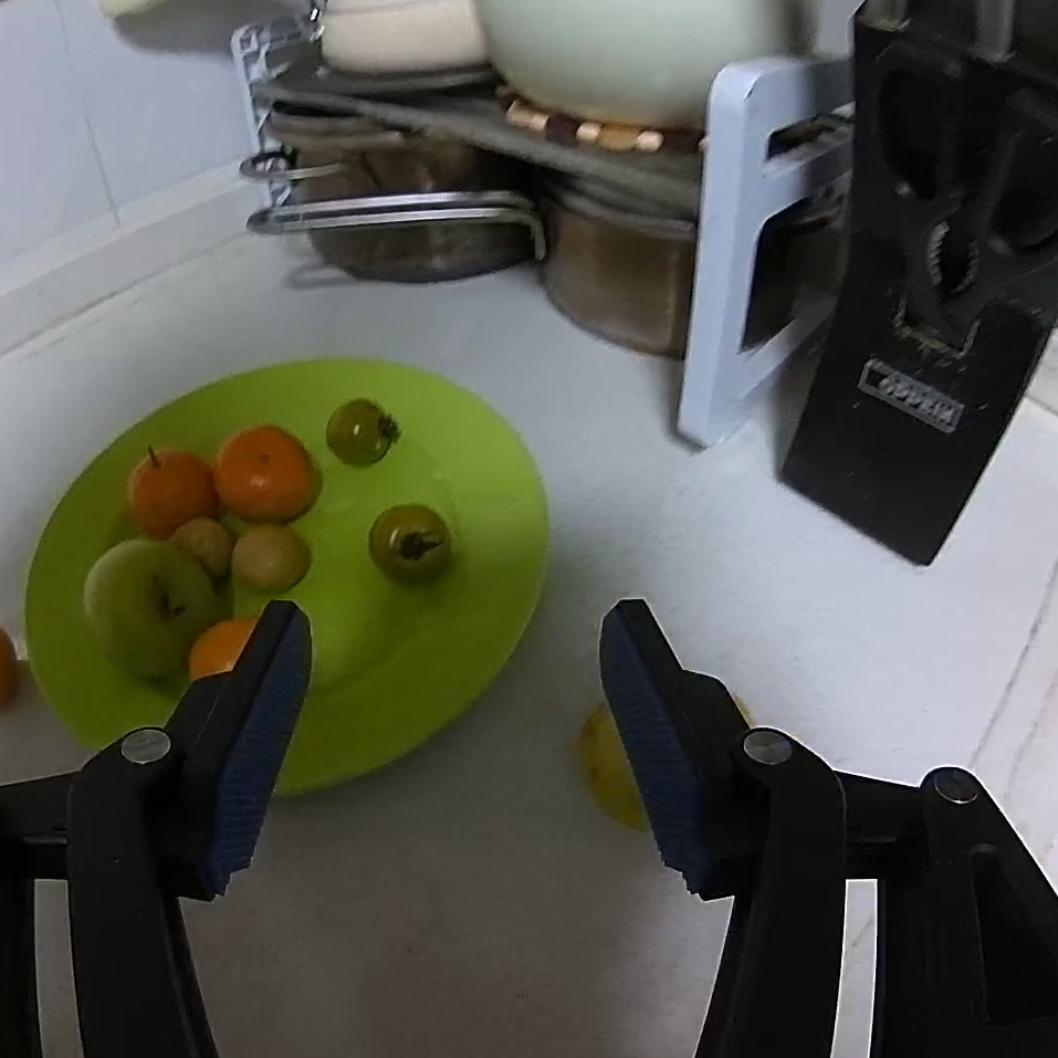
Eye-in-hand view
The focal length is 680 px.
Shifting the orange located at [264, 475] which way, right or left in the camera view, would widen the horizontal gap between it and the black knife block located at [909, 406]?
left
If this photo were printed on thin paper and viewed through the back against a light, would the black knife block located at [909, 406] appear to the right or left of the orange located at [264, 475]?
left
